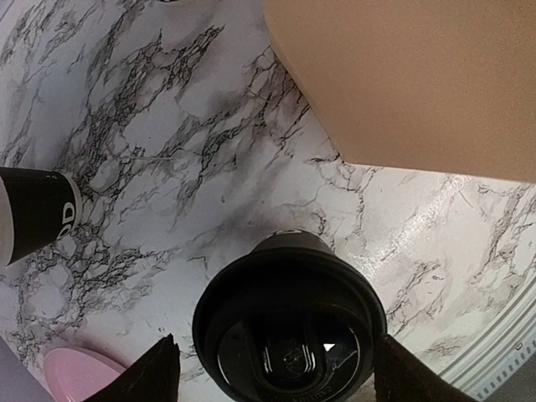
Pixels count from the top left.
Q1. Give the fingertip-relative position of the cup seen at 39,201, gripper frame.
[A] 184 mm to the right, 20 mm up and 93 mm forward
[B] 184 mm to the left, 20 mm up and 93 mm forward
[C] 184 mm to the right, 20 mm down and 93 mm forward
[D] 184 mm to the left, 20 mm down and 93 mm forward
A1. B

